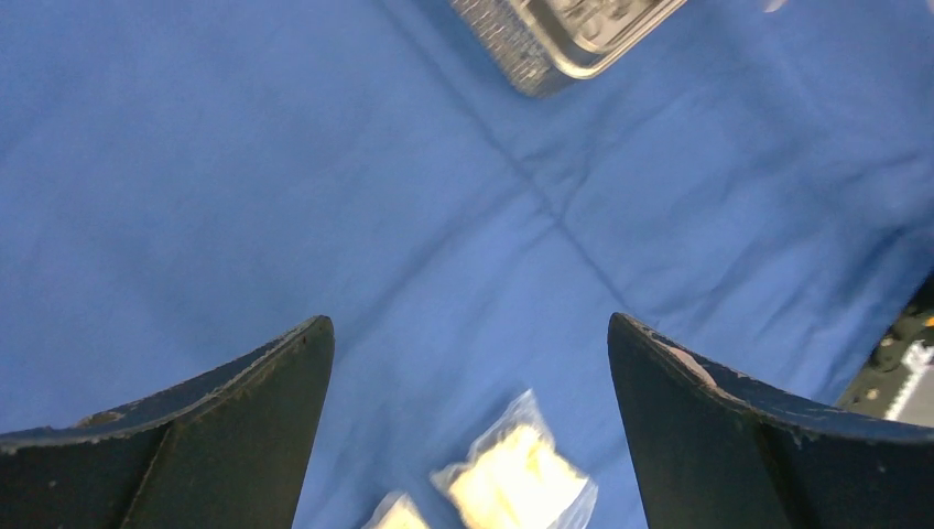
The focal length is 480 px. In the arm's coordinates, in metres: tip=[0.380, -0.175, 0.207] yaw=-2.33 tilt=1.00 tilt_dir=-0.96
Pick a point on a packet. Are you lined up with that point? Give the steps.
Packet: at (517, 489)
Going straight down, the gripper lands at: (388, 317)
Gap right in the image ≈ 0.089 m
Gap up in the image ≈ -0.121 m
Image right, in the arm's axes = (cos(yaw), sin(yaw)) = (cos(-2.33), sin(-2.33)) = (-0.688, -0.725)
Image up, in the arm's axes = (-sin(yaw), cos(yaw)) = (0.725, -0.688)
Move = gap right × image right + gap up × image up = 0.089 × (-0.688, -0.725) + (-0.121) × (0.725, -0.688) = (-0.149, 0.019) m
Target = tip + move = (0.380, -0.175) + (-0.149, 0.019) = (0.231, -0.156) m
Length of the move = √((-0.149)² + 0.019²) = 0.150 m
Lined up (within 0.02 m)? 0.150 ≥ 0.02, so no
